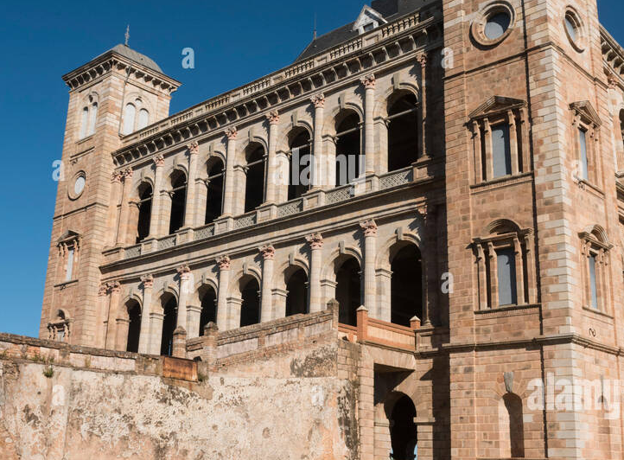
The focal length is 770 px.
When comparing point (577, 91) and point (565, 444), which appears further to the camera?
point (577, 91)

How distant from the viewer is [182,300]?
32.6 metres

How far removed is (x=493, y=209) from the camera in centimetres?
2238

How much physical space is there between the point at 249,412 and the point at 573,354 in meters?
8.51

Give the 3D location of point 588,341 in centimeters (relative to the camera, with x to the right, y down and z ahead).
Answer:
(735, 294, 2050)

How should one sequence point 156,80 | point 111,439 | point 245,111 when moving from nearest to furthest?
point 111,439 < point 245,111 < point 156,80

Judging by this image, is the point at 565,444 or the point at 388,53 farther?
the point at 388,53

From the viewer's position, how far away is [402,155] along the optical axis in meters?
32.4

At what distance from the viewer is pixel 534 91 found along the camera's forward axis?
2234cm

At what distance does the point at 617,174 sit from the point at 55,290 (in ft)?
86.1

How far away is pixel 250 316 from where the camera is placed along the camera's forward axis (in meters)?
34.5

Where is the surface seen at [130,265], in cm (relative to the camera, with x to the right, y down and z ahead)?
(-835, 164, 3560)

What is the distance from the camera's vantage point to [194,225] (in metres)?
33.6

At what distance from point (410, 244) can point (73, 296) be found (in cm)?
1845

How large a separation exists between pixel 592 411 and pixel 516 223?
5355 mm

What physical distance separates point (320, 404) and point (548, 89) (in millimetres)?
10941

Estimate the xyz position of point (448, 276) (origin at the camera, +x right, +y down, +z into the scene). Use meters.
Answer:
(4.07, 1.37, 22.93)

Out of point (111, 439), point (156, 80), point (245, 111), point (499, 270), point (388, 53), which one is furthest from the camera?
point (156, 80)

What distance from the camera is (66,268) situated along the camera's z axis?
38.3 meters

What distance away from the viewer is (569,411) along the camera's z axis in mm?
19480

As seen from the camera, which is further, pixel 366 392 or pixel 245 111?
pixel 245 111

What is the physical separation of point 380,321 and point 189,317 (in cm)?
1219

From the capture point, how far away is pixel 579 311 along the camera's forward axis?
2062 cm
